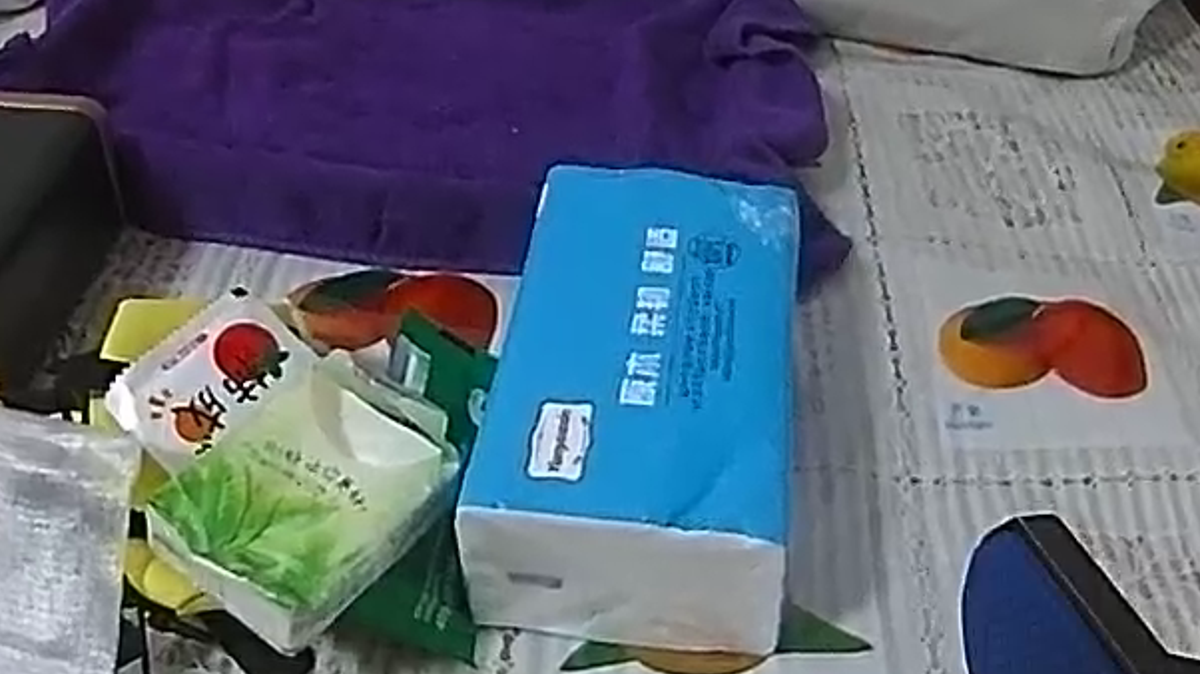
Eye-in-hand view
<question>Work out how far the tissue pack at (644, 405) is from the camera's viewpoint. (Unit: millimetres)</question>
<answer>331 millimetres</answer>
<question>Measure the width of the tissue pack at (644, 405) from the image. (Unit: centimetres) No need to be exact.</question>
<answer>9 centimetres</answer>
